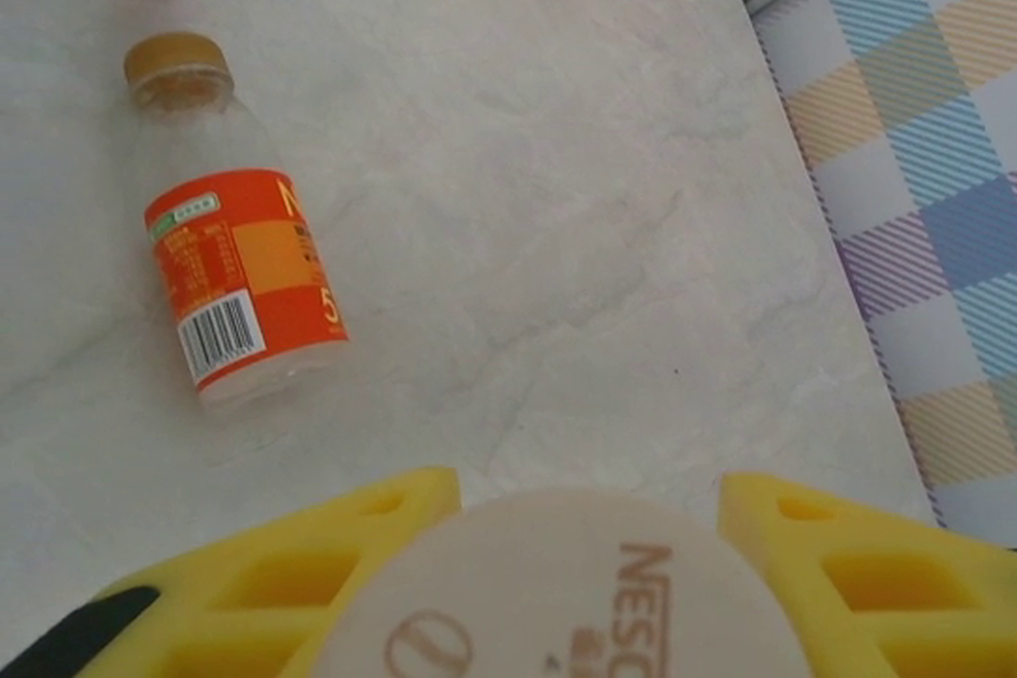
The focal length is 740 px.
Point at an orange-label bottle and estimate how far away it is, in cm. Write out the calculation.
Pixel: (242, 273)
Edges: (207, 177), (270, 358)
Span in pixels = sqrt((270 - 207)^2 + (358 - 177)^2) = 192 px
Actual span: about 7.4 cm
Distance = focal length * actual span / span in pixels = 740 * 7.4 / 192 = 28.5 cm
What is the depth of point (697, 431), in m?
0.501
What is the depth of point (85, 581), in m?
0.253
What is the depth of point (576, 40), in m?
0.577
